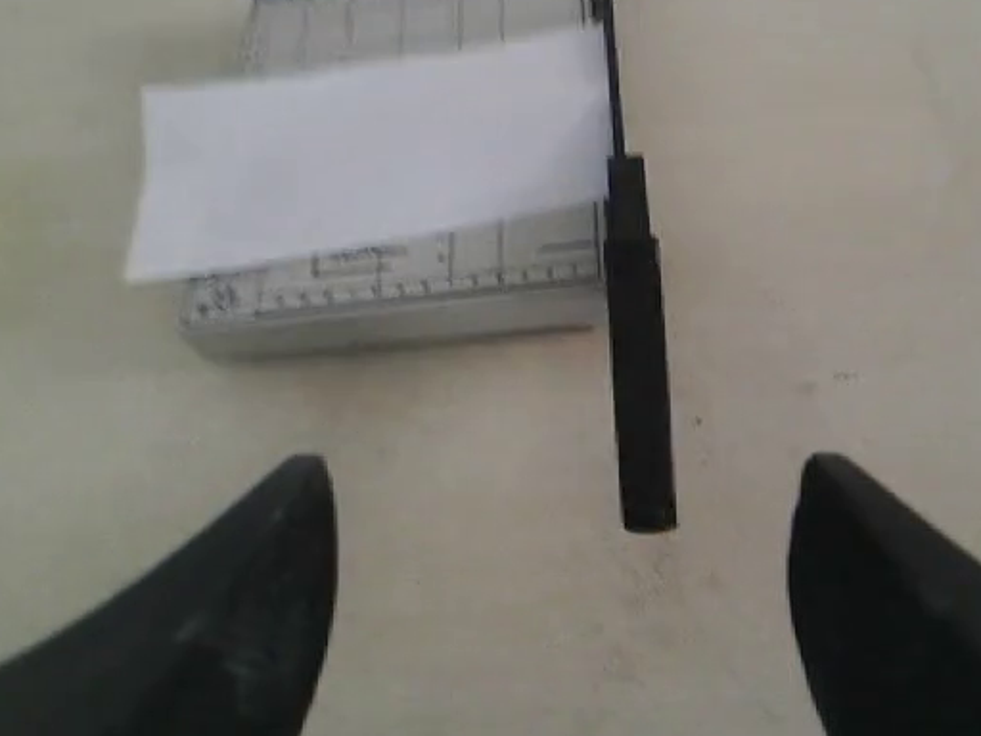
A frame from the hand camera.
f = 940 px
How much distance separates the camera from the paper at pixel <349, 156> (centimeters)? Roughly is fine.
Roughly 42 cm.
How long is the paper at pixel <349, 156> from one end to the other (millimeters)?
It measures roughly 210 mm.
